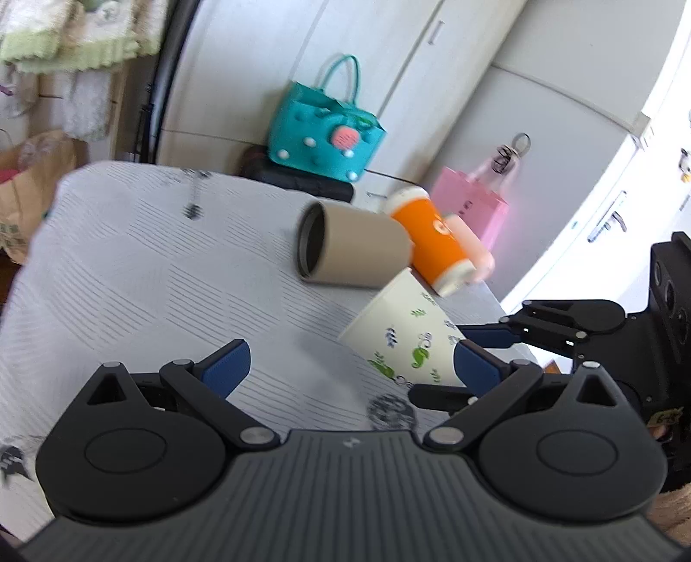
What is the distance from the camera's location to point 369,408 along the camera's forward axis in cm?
23.1

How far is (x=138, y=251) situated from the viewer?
0.767 ft

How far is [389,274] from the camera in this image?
12.68 inches

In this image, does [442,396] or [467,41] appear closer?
[442,396]

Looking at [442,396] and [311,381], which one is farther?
[311,381]

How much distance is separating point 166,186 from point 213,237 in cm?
9.5

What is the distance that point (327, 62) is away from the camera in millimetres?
829

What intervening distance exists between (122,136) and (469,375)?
125.3cm

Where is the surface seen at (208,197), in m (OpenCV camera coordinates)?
(-0.156, -0.076, 0.331)

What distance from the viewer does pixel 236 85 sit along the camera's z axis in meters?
0.78

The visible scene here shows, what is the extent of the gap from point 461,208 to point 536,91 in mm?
526

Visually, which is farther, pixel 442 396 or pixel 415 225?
pixel 415 225

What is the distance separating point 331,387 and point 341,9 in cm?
96.2

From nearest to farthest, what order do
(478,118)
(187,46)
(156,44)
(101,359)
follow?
(101,359), (156,44), (187,46), (478,118)

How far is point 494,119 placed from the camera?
1.04 metres

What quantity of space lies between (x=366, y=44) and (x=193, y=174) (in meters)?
0.79

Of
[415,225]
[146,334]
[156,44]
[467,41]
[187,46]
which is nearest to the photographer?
[146,334]

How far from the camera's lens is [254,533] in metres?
0.03

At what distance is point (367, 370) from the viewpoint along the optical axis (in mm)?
260

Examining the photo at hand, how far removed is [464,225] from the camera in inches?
18.81

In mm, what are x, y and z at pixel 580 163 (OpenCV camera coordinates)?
(685, -303, 733)

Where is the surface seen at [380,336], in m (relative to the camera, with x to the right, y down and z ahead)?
(0.020, 0.044, 0.199)

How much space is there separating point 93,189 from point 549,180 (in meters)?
1.08
